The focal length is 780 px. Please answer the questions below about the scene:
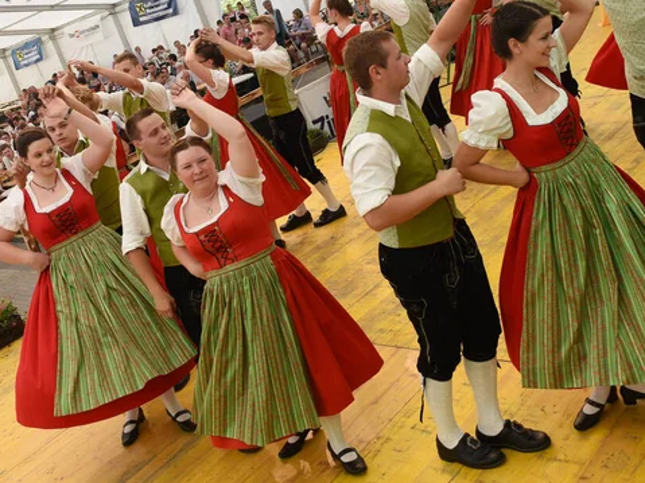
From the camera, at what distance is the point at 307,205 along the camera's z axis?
18.7ft

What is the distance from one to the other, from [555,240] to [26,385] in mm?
2048

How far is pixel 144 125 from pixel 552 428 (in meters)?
1.72

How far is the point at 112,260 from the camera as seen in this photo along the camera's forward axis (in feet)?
10.0

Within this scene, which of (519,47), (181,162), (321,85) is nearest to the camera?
(519,47)

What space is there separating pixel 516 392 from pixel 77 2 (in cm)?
1669

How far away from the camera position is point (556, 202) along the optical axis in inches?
81.9

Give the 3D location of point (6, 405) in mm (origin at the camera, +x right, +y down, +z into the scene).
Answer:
(-1681, 873, 4212)

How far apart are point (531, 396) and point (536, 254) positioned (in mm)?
661

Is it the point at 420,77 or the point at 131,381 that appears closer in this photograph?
the point at 420,77

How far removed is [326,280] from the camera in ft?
13.7

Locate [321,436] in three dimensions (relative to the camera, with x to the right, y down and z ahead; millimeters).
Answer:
(-4, 716, 2866)

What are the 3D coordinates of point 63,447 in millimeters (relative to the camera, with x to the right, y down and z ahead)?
(-1141, 910, 3491)

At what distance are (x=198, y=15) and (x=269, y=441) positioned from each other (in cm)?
1436

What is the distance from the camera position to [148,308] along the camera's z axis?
9.85ft

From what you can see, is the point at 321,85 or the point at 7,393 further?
the point at 321,85

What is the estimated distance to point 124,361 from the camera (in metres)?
2.90

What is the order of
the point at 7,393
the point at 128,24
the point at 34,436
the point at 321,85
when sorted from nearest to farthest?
the point at 34,436
the point at 7,393
the point at 321,85
the point at 128,24

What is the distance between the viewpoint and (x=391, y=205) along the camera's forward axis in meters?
1.93

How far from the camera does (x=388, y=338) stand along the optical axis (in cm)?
332

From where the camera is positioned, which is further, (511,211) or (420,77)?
(511,211)

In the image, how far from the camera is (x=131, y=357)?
115 inches

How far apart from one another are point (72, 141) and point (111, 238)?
548mm
